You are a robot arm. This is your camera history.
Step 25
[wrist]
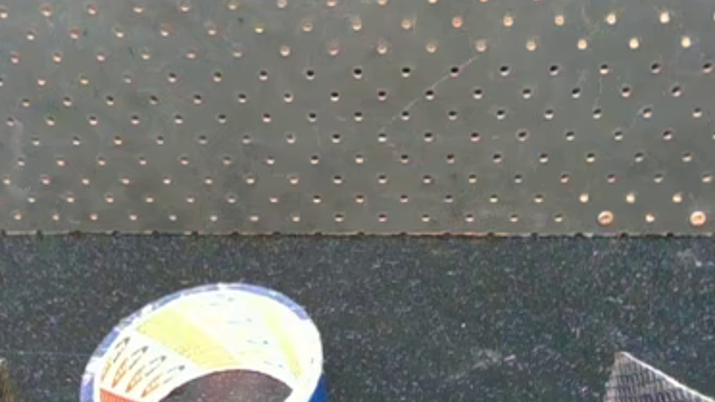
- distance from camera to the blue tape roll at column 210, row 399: 28.9 cm.
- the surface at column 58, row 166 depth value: 37.0 cm.
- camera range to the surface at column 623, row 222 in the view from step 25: 37.5 cm.
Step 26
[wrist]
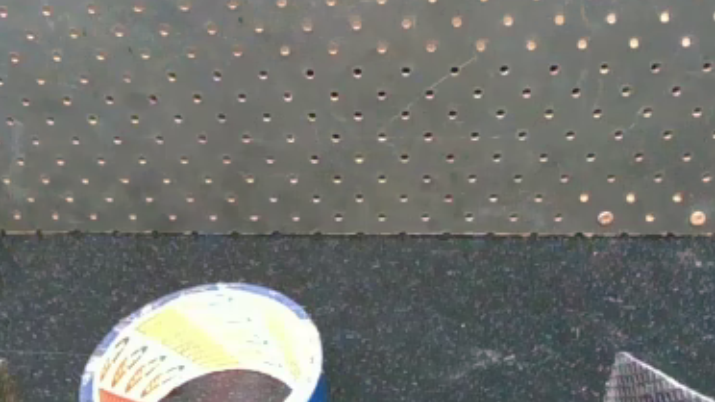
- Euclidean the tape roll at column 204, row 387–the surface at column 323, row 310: 7.3 cm.
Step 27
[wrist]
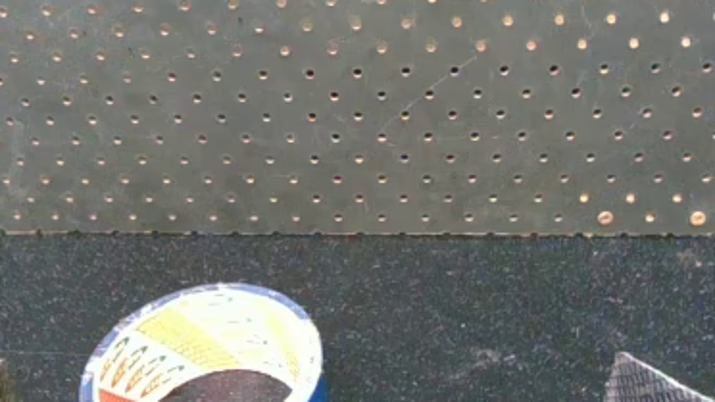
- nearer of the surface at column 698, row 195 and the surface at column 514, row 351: The surface at column 514, row 351.
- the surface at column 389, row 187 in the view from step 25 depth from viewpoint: 36.9 cm.
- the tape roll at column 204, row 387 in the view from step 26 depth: 29.3 cm.
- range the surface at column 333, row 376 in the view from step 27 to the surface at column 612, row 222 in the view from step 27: 18.9 cm.
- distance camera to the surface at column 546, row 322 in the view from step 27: 32.4 cm.
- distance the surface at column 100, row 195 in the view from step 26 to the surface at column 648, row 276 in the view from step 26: 31.8 cm.
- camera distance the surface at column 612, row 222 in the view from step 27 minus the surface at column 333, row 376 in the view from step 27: 7.8 cm.
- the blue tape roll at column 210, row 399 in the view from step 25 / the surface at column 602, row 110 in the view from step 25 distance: 24.7 cm.
